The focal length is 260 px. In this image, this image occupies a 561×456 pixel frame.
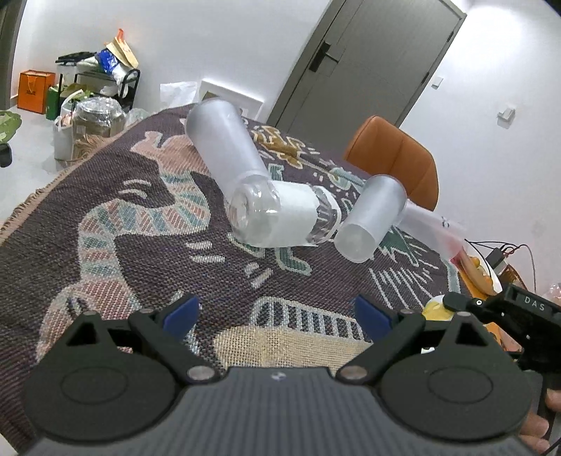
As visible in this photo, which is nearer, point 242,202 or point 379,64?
point 242,202

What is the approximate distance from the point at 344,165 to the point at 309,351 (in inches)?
19.67

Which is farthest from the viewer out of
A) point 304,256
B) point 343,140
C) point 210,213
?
point 343,140

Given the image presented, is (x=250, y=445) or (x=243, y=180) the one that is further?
(x=243, y=180)

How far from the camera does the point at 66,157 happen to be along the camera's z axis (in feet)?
3.431

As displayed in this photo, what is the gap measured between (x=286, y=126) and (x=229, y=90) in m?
0.455

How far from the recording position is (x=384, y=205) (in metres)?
0.347

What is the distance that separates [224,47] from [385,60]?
1052mm

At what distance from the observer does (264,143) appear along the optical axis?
461mm

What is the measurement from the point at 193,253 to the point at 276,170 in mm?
226

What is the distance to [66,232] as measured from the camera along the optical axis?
0.166 m

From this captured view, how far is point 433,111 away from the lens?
131.1cm

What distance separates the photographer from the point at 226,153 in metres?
0.272

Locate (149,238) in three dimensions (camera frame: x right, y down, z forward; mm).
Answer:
(-111, 3, 207)

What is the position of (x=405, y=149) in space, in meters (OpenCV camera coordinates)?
(0.485, -0.322, 0.868)

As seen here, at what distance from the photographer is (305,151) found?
543 mm

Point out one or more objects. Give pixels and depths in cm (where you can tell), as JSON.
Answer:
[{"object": "clear cup", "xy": [280, 218]}, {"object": "bench", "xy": [105, 224], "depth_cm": 19.2}]

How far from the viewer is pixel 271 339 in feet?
0.630
